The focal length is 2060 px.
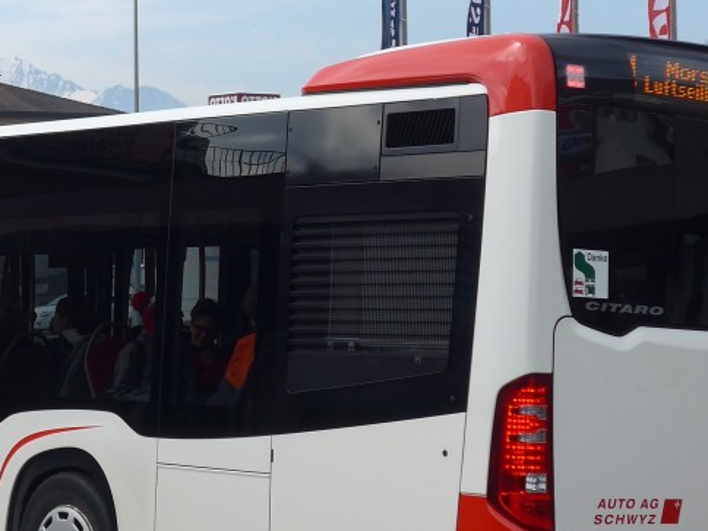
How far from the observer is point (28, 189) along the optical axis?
11115 millimetres

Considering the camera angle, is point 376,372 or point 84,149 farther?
point 84,149

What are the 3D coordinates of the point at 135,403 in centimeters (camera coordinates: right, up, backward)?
(-109, -69, -1028)

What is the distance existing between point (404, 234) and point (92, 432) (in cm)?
235

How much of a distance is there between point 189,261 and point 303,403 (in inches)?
42.2

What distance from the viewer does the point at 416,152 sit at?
9.05 m

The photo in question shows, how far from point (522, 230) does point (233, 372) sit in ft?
5.92

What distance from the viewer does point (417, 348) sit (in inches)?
350

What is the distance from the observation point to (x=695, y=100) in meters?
9.33

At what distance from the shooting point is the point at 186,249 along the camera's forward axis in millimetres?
10033

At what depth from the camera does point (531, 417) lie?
8.62 metres

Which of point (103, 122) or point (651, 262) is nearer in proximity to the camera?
point (651, 262)

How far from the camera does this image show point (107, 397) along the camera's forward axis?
10.4m

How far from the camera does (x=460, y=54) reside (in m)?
8.98

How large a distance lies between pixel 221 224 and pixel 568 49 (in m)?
1.97

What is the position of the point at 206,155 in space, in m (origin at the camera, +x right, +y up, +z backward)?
(-0.72, 0.54, -10.05)

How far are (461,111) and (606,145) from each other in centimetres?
64

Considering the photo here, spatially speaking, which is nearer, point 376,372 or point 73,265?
point 376,372

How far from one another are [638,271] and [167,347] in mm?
2412

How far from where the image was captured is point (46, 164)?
36.1ft

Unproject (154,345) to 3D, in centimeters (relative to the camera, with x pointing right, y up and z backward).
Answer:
(-99, -40, -1018)
